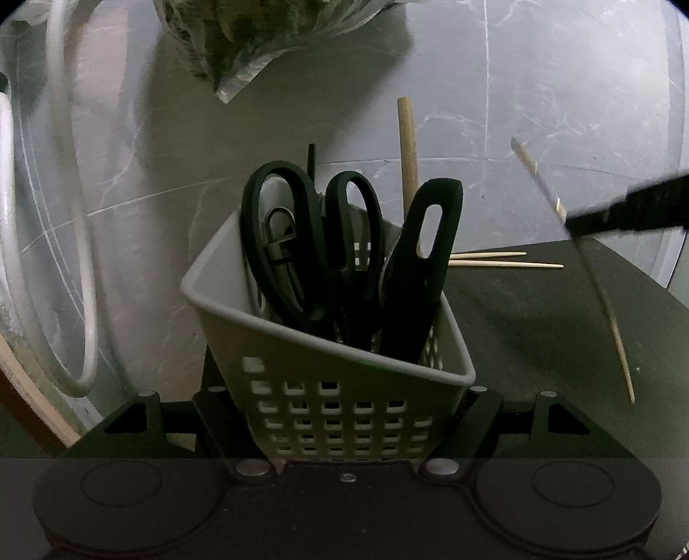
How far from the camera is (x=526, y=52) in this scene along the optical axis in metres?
0.309

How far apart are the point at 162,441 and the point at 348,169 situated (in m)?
0.360

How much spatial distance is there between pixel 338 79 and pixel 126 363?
523mm

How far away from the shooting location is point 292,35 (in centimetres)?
17.9

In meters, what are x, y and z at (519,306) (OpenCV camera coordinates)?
(0.208, 0.014, 0.350)

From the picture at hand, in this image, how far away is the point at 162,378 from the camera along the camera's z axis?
1.553 feet

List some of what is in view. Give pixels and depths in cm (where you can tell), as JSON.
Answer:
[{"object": "white cable", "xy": [83, 244]}, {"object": "grey marble floor", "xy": [538, 86], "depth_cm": 34.1}]

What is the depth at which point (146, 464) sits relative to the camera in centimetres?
5.3

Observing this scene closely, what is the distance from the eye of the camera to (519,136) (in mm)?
384

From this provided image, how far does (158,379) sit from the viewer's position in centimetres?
47.3

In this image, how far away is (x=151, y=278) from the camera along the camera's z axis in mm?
379

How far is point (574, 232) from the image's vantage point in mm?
207

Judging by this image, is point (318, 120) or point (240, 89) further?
point (318, 120)

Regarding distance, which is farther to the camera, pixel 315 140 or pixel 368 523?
pixel 315 140

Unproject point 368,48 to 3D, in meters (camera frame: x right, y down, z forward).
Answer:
(0.024, -0.280, 0.289)

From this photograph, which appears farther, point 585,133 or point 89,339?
point 585,133

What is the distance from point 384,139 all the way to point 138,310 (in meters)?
0.408

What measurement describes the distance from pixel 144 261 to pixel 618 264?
0.766 m
